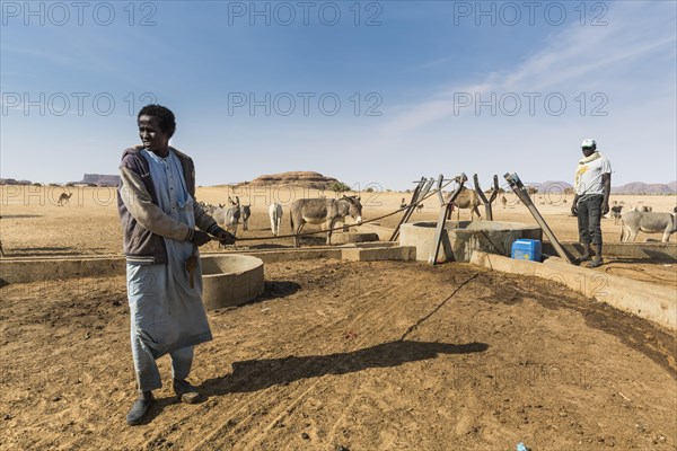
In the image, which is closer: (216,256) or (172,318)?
(172,318)

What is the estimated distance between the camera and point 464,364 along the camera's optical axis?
3631 mm

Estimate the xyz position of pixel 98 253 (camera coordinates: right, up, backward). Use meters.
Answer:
(-6.27, -0.72, -9.82)

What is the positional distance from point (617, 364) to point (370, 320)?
260cm

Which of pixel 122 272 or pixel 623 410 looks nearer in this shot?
pixel 623 410

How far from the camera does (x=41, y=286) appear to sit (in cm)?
634

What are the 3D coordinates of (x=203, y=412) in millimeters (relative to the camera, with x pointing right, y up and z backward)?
(-1044, -1446, -2910)

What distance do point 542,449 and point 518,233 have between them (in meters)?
6.22

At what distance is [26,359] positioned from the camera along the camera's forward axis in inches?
151

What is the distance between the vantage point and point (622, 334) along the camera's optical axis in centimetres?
433

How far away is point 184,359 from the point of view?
3.15 meters

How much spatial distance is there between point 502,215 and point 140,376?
2600cm

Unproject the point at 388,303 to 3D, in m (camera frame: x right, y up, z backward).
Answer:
(0.74, -1.15, -5.51)

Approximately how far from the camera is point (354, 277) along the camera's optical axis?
7.07 m

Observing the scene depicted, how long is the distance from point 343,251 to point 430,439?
615cm

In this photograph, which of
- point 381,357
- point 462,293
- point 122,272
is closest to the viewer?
point 381,357

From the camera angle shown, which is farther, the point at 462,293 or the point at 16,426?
the point at 462,293

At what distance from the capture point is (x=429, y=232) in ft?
27.3

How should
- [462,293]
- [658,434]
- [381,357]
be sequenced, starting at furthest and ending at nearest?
[462,293] > [381,357] > [658,434]

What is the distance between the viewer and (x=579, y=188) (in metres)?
7.21

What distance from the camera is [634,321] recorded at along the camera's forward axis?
15.4 ft

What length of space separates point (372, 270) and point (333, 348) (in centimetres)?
365

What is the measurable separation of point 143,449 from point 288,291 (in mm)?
3832
